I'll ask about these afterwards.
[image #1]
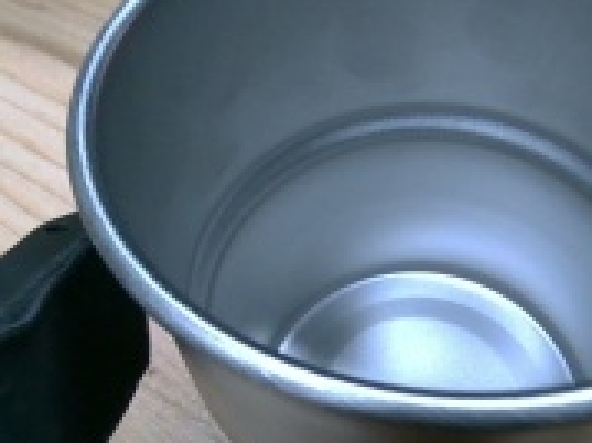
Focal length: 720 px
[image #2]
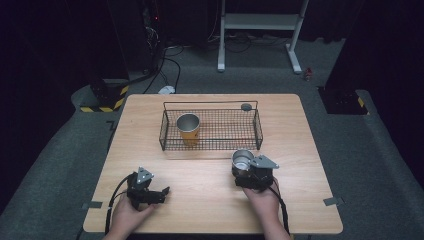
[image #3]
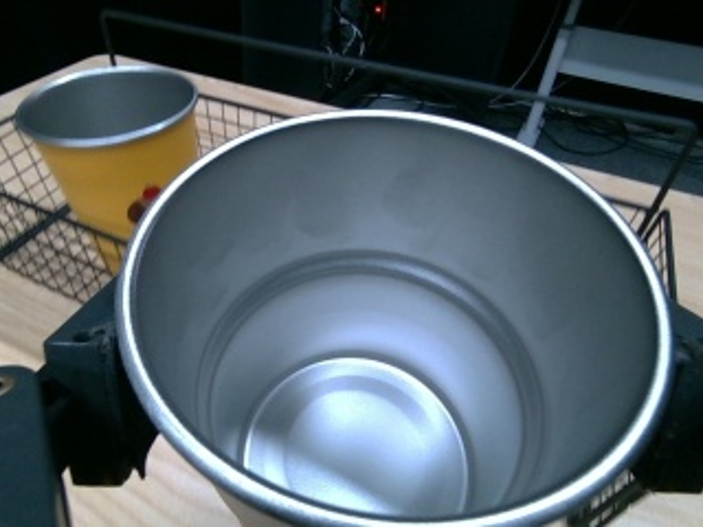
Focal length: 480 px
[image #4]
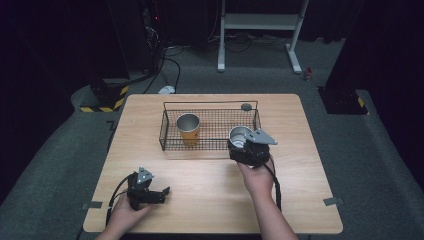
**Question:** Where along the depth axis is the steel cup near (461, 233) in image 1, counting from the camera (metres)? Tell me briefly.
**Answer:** Close to 0.118 m.

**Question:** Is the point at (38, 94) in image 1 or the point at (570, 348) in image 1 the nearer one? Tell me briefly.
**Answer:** I'd say the point at (570, 348) in image 1.

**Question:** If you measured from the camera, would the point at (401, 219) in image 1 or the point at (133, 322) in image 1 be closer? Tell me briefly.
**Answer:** The nearer one is the point at (133, 322) in image 1.

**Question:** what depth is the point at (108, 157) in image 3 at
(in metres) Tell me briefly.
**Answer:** Around 0.206 m.

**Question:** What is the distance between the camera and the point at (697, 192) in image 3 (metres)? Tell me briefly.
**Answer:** Depth: 1.517 m.

